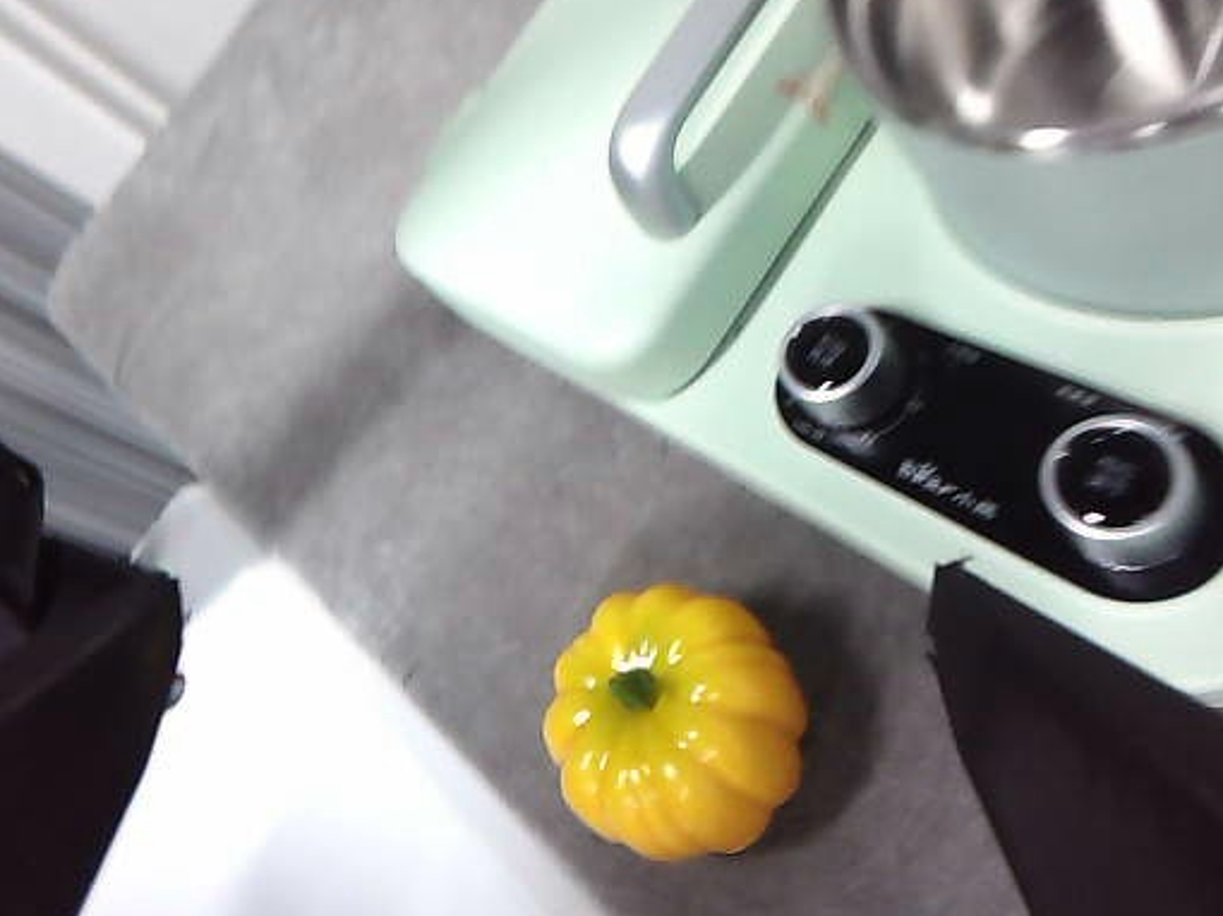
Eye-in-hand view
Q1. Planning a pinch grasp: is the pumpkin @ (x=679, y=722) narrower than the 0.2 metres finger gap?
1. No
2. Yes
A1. 2. Yes

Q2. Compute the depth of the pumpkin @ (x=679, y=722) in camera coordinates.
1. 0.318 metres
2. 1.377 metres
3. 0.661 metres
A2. 1. 0.318 metres

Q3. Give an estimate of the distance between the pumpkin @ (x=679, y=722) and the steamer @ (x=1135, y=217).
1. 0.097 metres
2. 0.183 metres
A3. 2. 0.183 metres

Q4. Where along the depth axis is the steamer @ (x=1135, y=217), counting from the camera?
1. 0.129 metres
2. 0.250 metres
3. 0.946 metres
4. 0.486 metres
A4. 2. 0.250 metres

